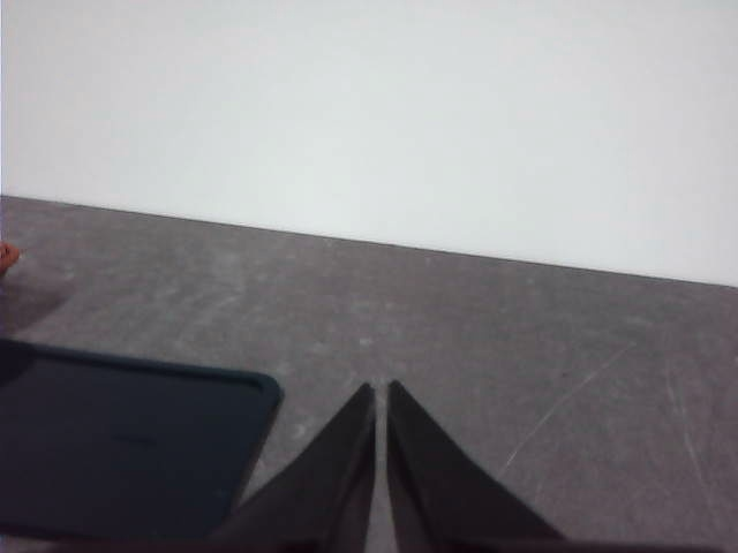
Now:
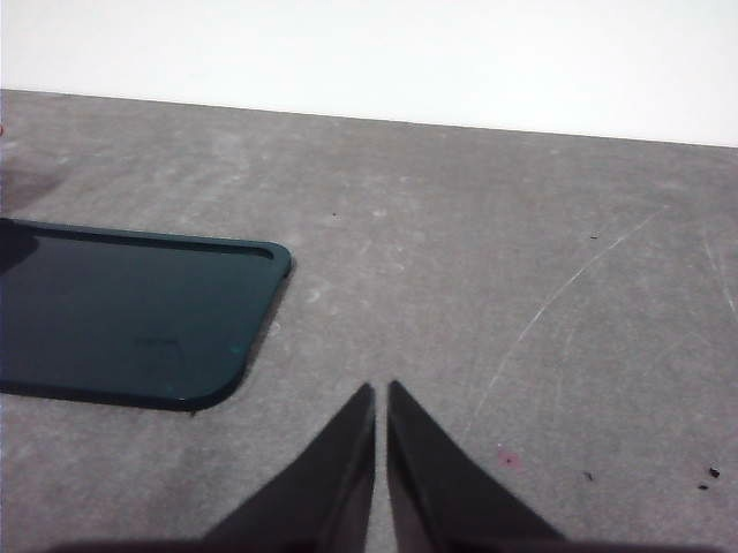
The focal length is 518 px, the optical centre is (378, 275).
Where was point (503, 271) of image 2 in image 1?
[479, 409]
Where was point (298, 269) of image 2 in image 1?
[285, 401]
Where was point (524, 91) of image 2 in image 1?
[501, 224]
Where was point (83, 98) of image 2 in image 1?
[92, 210]
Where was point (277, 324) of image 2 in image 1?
[262, 463]
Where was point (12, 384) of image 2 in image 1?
[6, 522]
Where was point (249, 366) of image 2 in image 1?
[233, 510]
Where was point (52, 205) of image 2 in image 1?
[54, 326]
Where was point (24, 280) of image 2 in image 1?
[23, 408]
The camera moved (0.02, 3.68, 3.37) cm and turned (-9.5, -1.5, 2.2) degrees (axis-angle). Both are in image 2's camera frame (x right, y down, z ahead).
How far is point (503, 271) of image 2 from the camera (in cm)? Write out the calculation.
In image 1: (479, 409)
Lens distortion: small
Corrected for the turn = (479, 409) rotated by (9.5, 1.5, -2.2) degrees = (494, 317)
Disparity in y = 317 − 271 = 46 px
Pixels from centre = 317 − 275 = 42 px
Depth = (focal length × move down − pixels from centre × move ahead) ÷ disparity = (518 × 3.68 − 42 × 3.37) ÷ 46 = (1906.24 − 141.54) ÷ 46 = 1764.7 ÷ 46 = 38.4 cm
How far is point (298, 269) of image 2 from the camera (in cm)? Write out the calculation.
In image 1: (285, 401)
Lens distortion: small
Corrected for the turn = (285, 401) rotated by (9.5, 1.5, -2.2) degrees = (304, 316)
Disparity in y = 316 − 269 = 47 px
Pixels from centre = 316 − 275 = 41 px
Depth = (focal length × move down − pixels from centre × move ahead) ÷ disparity = (518 × 3.68 − 41 × 3.37) ÷ 47 = (1906.24 − 138.17) ÷ 47 = 1768.07 ÷ 47 = 37.6 cm
